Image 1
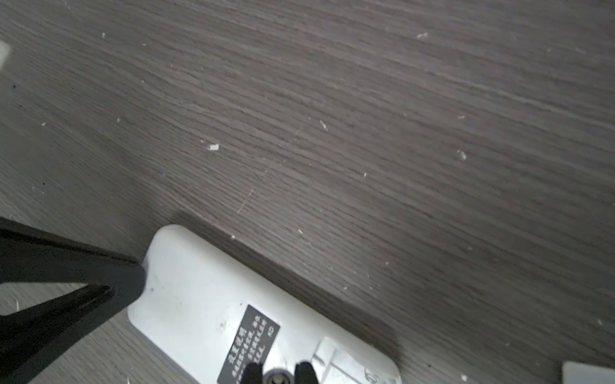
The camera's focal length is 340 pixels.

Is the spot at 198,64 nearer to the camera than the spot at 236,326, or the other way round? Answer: the spot at 236,326
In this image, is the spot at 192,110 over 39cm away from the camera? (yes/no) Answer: no
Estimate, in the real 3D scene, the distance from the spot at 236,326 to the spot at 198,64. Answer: about 13.4cm
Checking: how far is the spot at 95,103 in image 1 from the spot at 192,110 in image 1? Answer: about 7.7cm
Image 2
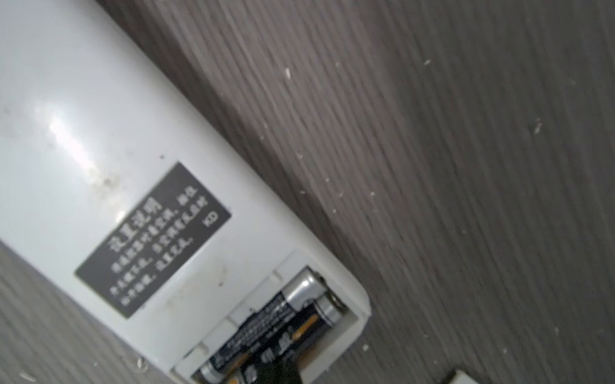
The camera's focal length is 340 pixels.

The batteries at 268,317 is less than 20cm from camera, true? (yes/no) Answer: yes
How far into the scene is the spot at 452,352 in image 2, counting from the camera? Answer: about 12.3cm
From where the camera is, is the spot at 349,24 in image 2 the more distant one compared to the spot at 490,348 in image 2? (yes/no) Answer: no
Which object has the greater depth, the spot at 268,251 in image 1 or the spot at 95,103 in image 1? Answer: the spot at 95,103 in image 1
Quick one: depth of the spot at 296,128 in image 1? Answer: about 17.1cm
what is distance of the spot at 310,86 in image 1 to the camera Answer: about 17.0cm
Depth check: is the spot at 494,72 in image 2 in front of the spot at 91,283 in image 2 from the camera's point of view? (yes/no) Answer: no
